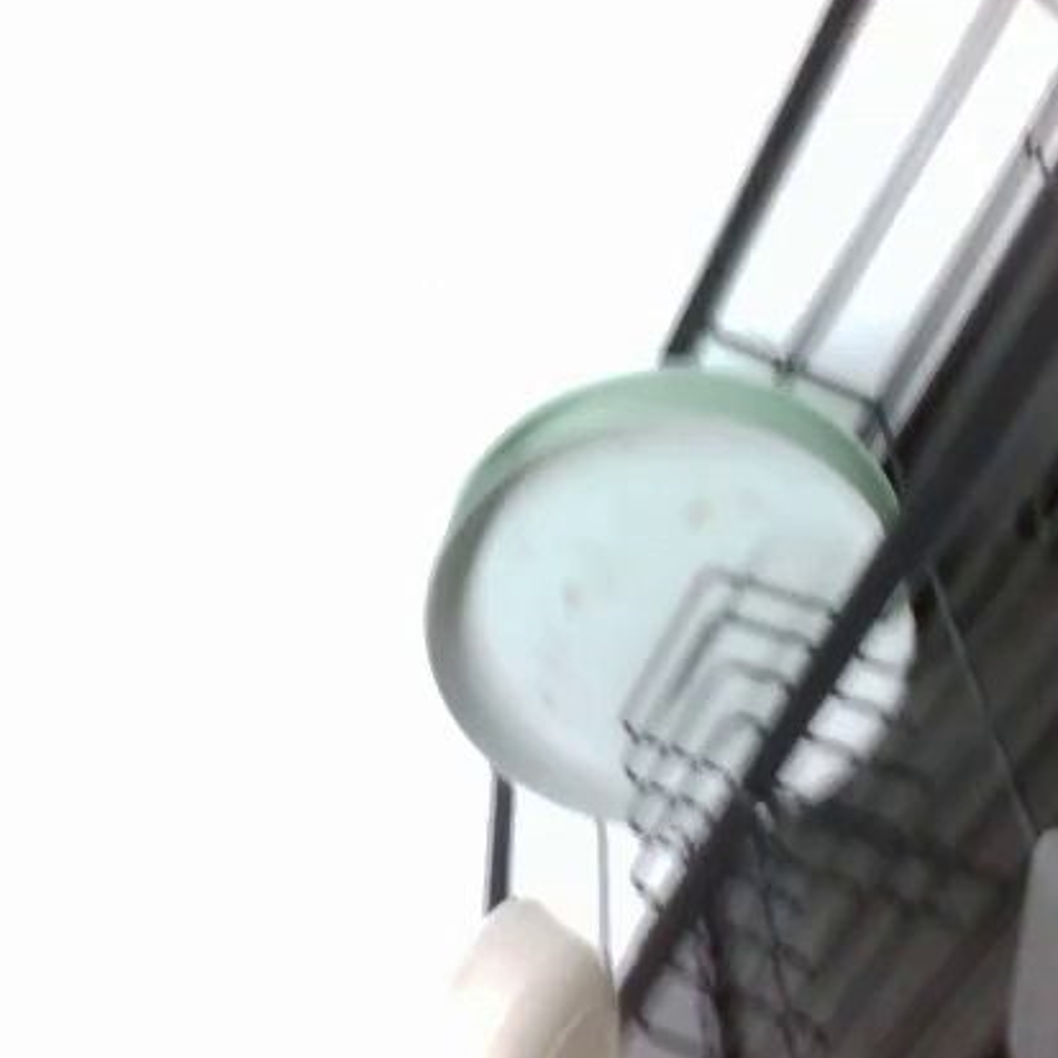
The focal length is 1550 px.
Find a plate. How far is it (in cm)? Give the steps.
Location: (608, 521)
Endpoints: (510, 779), (751, 383)
Size in the image = √((751 − 510)² + (779 − 383)²) = 464 px
True size ≈ 18.7 cm
Distance = focal length × true size / size in the image = 1550 × 18.7 / 464 = 62.5 cm
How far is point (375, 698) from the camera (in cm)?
78.4
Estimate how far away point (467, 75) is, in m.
0.625
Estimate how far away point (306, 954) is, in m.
0.875
